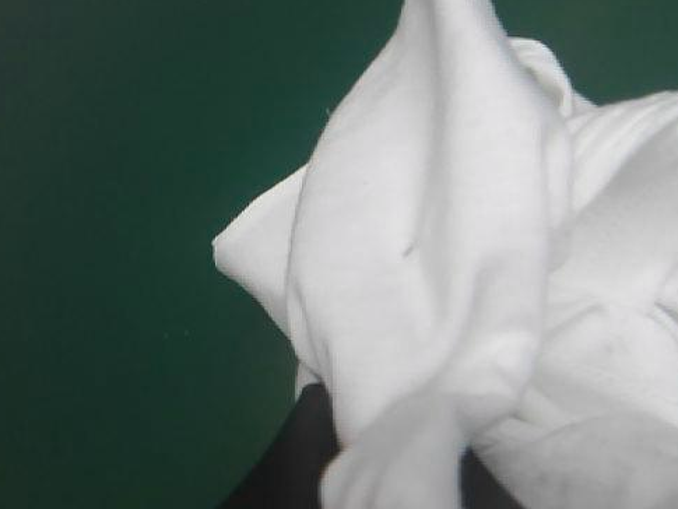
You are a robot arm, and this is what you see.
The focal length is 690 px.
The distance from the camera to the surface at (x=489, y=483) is 0.09 meters.
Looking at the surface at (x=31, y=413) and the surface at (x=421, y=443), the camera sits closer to the surface at (x=421, y=443).
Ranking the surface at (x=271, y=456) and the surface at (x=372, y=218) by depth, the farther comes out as the surface at (x=372, y=218).
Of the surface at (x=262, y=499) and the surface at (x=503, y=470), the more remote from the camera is the surface at (x=503, y=470).
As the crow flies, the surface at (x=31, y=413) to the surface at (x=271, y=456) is 0.24 meters.
